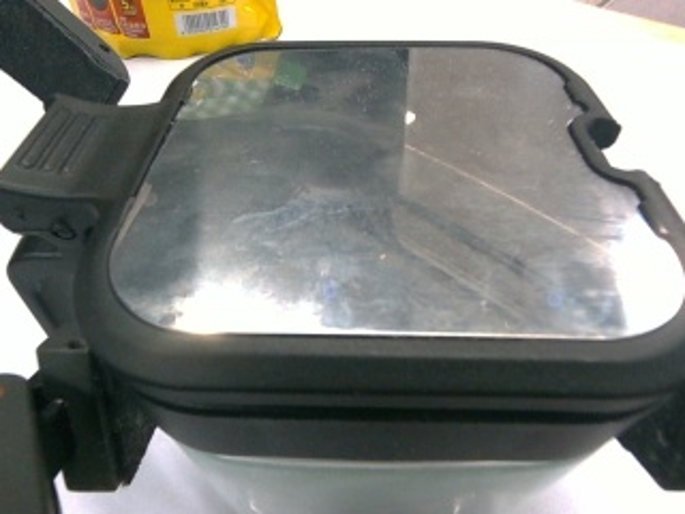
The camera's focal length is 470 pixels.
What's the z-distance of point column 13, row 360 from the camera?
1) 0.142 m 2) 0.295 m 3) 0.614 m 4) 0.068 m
1

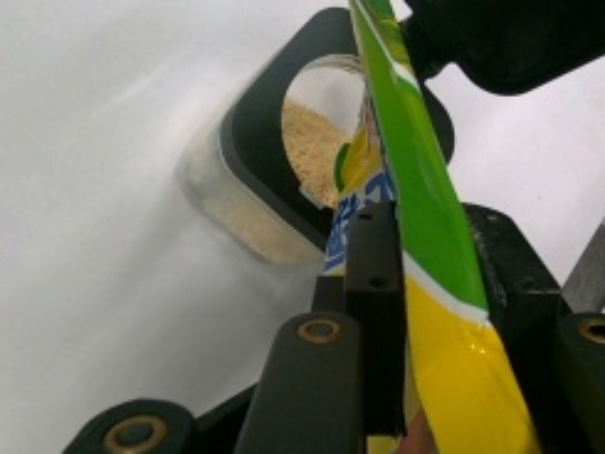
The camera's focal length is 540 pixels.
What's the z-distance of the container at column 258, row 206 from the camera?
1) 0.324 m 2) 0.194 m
2

